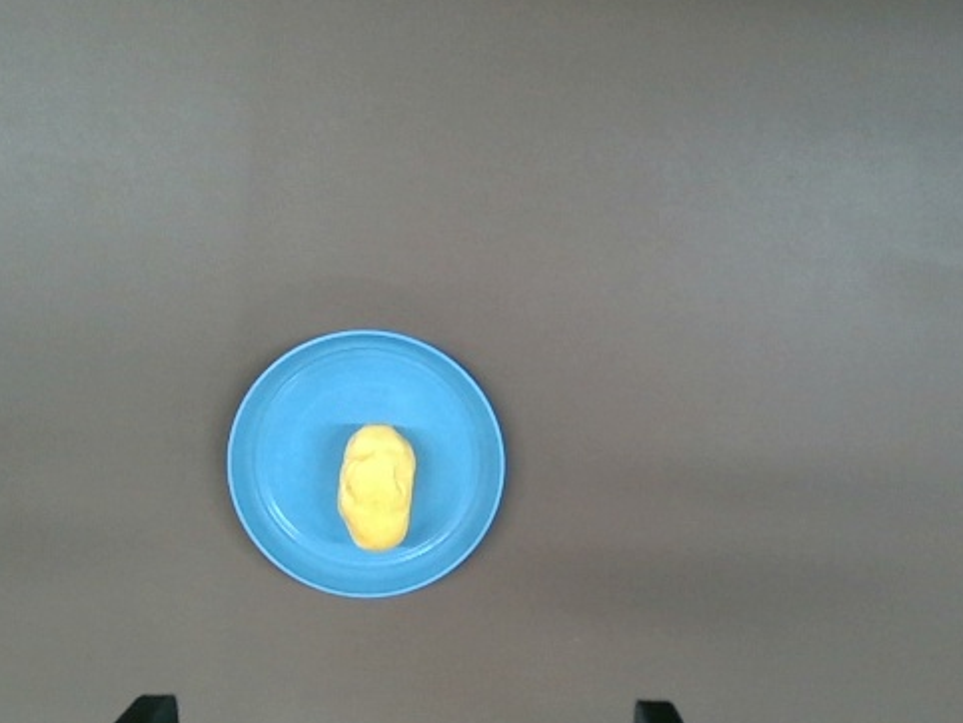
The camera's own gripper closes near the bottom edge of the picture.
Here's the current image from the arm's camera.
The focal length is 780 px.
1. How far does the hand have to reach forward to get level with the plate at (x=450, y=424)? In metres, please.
0.411
